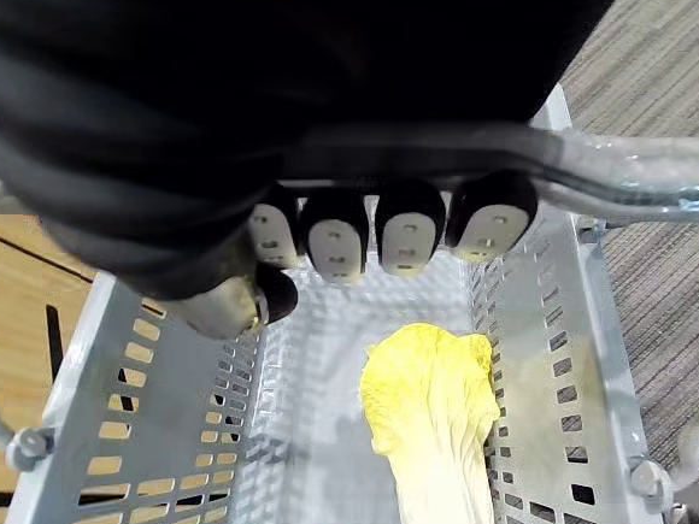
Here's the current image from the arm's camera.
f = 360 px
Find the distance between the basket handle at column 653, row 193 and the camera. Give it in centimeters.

The estimated depth of the basket handle at column 653, row 193 from the camera is 7.4 cm.

